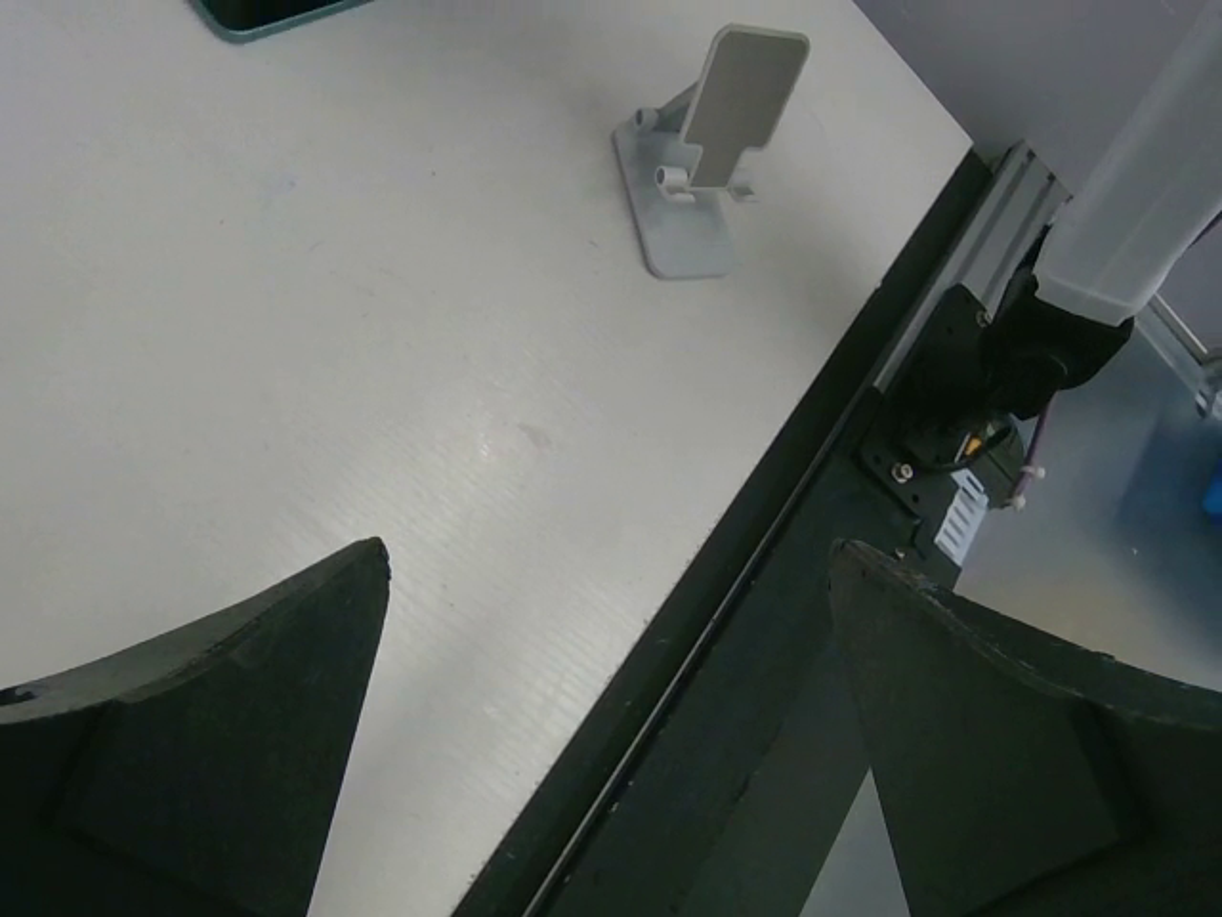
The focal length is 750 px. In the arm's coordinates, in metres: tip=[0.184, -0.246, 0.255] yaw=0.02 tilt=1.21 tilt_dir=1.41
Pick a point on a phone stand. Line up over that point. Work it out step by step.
Phone stand: at (707, 144)
Where the gripper would land: (396, 632)
Gap right in the picture ≈ 0.142 m
Gap up in the picture ≈ 0.277 m
Picture right, in the arm's axes = (cos(yaw), sin(yaw)) = (cos(0.02), sin(0.02)) = (1.000, 0.020)
Picture up, in the arm's axes = (-sin(yaw), cos(yaw)) = (-0.020, 1.000)
Move = gap right × picture right + gap up × picture up = 0.142 × (1.000, 0.020) + 0.277 × (-0.020, 1.000) = (0.136, 0.280) m
New position = tip + move = (0.184, -0.246) + (0.136, 0.280) = (0.320, 0.034) m
Length of the move = √(0.136² + 0.280²) = 0.311 m
Lined up before the move (within 0.02 m)? 0.311 ≥ 0.02, so no
